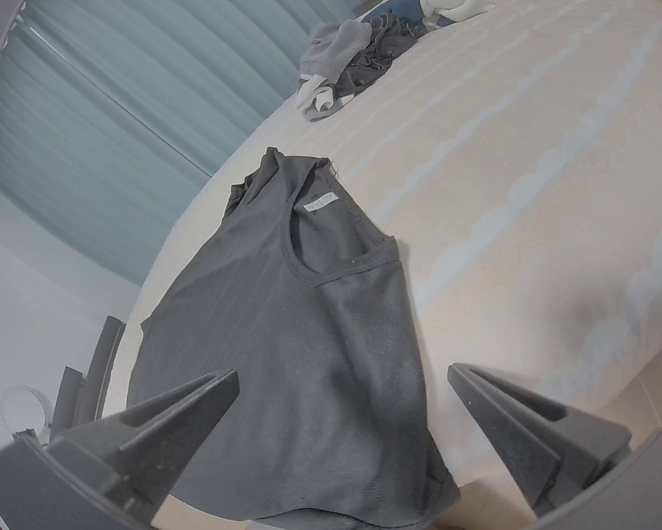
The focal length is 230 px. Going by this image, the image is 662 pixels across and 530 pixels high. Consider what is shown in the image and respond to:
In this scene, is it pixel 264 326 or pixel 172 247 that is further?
pixel 172 247

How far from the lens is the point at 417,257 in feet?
0.416

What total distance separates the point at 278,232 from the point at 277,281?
0.064 metres

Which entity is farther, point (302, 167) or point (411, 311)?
point (302, 167)

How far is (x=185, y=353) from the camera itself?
25.9 cm

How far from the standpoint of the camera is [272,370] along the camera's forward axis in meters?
0.151

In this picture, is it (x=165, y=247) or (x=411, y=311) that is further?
(x=165, y=247)

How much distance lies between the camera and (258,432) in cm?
13.2

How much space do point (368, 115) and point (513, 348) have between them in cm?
30.7

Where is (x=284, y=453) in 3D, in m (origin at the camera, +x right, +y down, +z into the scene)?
(-0.028, 0.112, 0.113)

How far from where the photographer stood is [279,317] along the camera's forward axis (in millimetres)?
172

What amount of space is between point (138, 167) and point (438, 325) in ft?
7.117

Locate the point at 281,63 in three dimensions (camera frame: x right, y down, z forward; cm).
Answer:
(-32.9, -129.2, 116.2)

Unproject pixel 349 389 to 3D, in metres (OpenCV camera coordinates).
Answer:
(0.009, 0.063, 0.109)

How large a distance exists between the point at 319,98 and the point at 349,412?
452 mm

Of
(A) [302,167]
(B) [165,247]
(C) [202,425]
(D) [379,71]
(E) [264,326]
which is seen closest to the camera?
(C) [202,425]

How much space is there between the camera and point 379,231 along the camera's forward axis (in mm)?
156

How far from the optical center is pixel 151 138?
4.188 feet

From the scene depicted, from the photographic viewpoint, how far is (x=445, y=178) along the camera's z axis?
13.9 cm

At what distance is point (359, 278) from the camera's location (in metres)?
0.137

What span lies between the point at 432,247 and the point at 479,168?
0.208 ft

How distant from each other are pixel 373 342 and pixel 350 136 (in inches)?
10.21

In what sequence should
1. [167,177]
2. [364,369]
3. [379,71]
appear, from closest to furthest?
[364,369]
[379,71]
[167,177]
